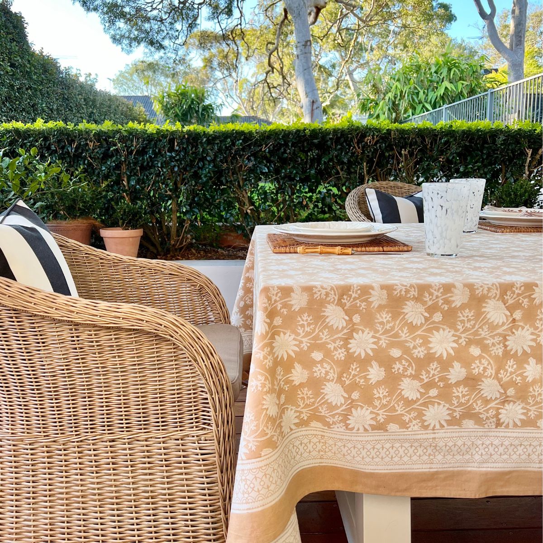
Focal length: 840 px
Q1. Camera distance of the stacked plate at (334, 231)?
A1. 205 centimetres or so.

Q2. What's the range from the camera to the textured drinking glass at (444, 216)?
A2. 188 centimetres or so.

Q3. Depth of the bamboo handled knife from the viewer?
A3. Its depth is about 195 centimetres.

